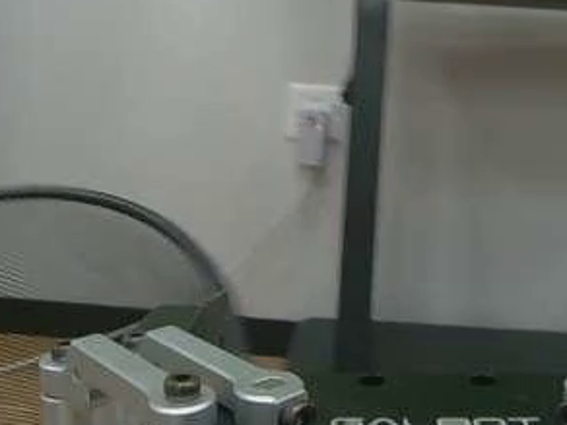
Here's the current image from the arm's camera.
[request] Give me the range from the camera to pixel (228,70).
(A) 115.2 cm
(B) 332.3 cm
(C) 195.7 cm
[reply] A
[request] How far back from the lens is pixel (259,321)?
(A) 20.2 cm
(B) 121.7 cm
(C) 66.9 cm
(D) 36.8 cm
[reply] B
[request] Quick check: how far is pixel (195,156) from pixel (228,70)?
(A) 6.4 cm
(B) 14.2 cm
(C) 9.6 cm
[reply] B
